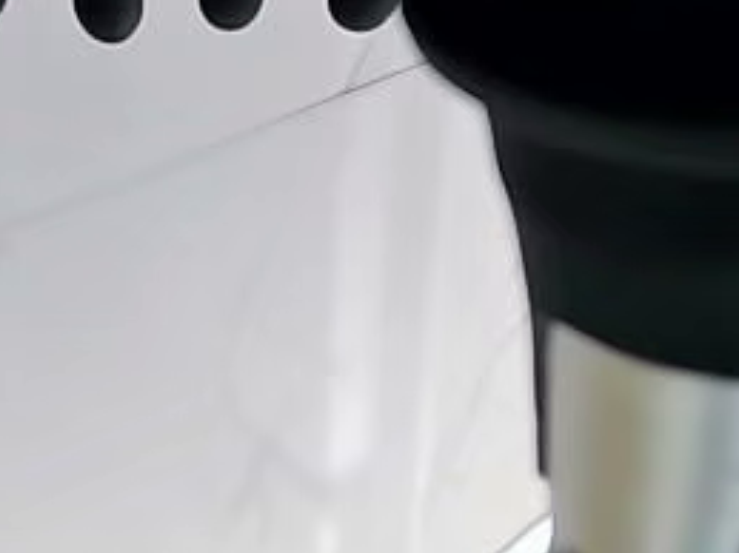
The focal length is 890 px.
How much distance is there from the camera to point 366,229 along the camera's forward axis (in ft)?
2.722

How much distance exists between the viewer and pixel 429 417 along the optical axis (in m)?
1.076

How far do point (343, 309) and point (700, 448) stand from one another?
786 millimetres

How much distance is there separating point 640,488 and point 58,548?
0.711 meters

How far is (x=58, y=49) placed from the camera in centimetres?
51.1

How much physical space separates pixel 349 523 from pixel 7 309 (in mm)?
576

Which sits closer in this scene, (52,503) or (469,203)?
(52,503)

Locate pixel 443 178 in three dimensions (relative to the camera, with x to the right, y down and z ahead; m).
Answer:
(0.069, -0.099, 0.886)

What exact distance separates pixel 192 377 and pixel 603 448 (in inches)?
26.98

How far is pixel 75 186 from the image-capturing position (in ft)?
1.849

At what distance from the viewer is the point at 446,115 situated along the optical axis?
2.773 feet

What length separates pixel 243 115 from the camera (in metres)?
0.650

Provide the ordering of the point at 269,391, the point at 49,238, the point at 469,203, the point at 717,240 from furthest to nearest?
the point at 469,203 > the point at 269,391 > the point at 49,238 > the point at 717,240

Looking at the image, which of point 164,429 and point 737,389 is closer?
point 737,389

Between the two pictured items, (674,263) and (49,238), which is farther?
(49,238)

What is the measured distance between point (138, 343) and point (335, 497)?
39.6 centimetres

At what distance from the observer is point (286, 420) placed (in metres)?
0.861

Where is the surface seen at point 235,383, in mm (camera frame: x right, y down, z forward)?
(-122, 94, 781)

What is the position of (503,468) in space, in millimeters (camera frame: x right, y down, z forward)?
(175, 263, 1297)

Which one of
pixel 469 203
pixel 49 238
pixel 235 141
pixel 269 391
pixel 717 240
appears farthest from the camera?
pixel 469 203

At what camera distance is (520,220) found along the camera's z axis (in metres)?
0.071

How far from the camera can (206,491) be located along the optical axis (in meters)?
0.814

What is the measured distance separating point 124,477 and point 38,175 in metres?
0.296
